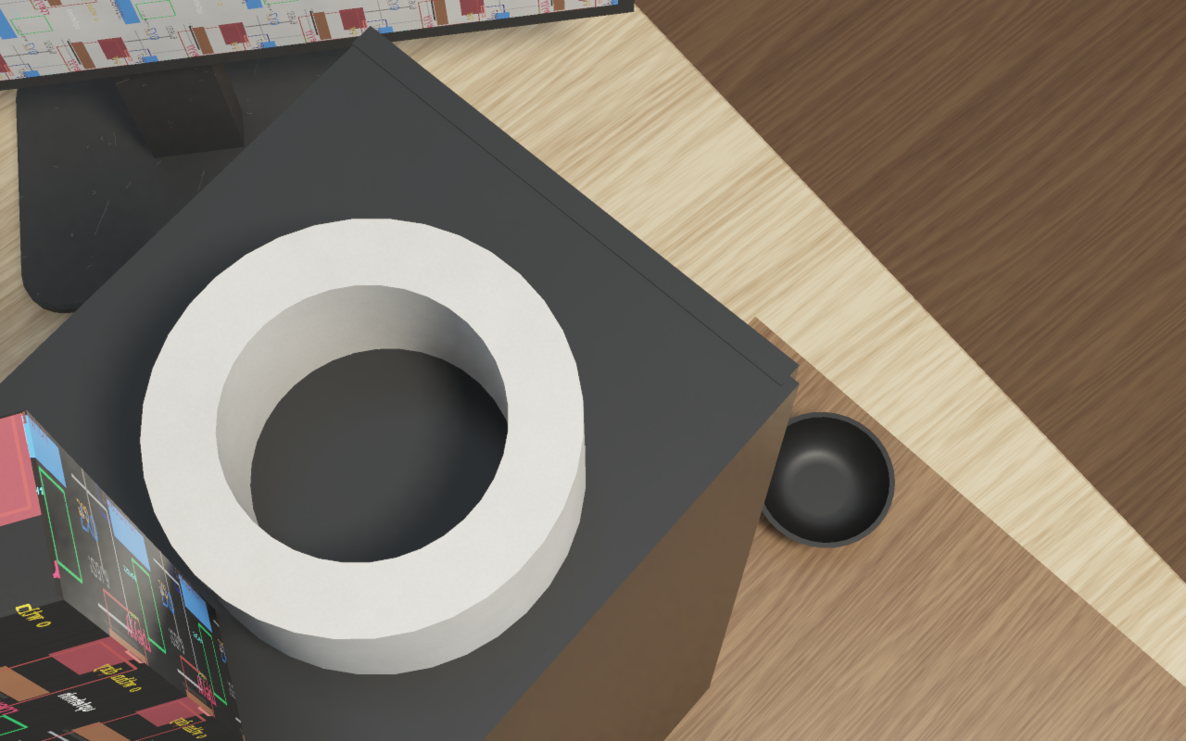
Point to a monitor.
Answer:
[176,105]

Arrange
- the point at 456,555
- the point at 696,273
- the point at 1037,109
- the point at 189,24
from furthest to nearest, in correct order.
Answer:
the point at 1037,109, the point at 696,273, the point at 189,24, the point at 456,555

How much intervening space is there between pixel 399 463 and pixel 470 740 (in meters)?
0.081

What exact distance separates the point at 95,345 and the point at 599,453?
0.494 feet

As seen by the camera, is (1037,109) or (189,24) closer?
(189,24)

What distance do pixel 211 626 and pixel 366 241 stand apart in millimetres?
112

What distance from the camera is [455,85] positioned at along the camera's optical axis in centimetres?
111.8

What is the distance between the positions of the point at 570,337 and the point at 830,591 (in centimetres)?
51.7

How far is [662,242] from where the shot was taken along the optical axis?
1081 millimetres

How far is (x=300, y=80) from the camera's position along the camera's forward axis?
1.109m

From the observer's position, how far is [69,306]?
1.060m

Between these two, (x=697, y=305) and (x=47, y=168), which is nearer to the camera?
(x=697, y=305)

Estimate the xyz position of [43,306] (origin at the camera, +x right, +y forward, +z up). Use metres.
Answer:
(-0.324, 1.062, 0.038)

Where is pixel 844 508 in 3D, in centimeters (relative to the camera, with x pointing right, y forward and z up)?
(14.2, 101.9, -7.8)

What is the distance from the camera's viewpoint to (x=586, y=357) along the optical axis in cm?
52.4

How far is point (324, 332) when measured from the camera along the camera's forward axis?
505 mm

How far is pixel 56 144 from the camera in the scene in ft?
3.594

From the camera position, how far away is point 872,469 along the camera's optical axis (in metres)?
1.018

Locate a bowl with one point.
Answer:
[829, 482]
